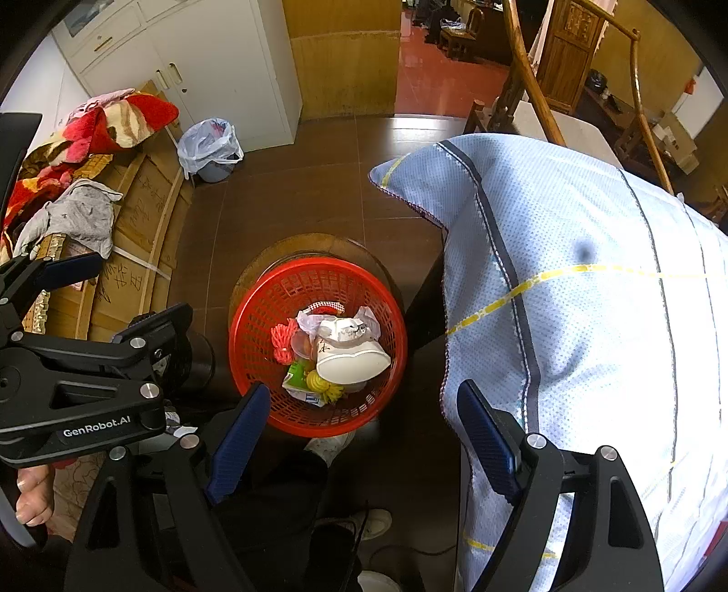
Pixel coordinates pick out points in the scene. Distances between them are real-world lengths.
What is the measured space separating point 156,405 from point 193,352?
32.46 inches

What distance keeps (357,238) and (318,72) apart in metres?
0.973

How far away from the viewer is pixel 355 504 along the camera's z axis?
0.727 meters

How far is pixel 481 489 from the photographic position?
128 mm

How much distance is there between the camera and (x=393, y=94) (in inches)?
47.31

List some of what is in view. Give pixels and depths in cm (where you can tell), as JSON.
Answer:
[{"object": "white paper cup", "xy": [353, 358], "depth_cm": 31.6}, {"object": "lined waste bin", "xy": [209, 146], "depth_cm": 86.4}, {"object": "red mesh basket", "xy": [269, 301]}, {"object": "round wooden stool", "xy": [260, 260], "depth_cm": 53.2}, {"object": "light blue cloth", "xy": [569, 283], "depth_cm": 11.5}]

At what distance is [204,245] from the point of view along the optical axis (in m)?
0.974

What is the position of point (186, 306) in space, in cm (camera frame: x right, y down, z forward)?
(-9.1, -0.2, 12.2)

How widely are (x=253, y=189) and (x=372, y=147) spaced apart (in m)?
0.571

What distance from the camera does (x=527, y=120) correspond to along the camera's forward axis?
52.8 centimetres

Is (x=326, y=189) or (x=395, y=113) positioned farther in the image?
(x=395, y=113)

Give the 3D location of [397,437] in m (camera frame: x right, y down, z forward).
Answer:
(0.099, 0.387, 0.786)

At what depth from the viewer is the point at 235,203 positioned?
102.7 cm

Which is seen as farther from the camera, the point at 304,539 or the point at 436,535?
the point at 436,535

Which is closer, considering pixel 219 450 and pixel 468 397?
pixel 219 450

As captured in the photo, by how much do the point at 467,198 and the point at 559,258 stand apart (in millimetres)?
79

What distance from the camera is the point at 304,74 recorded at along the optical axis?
1023 mm

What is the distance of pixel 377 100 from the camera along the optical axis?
4.048ft
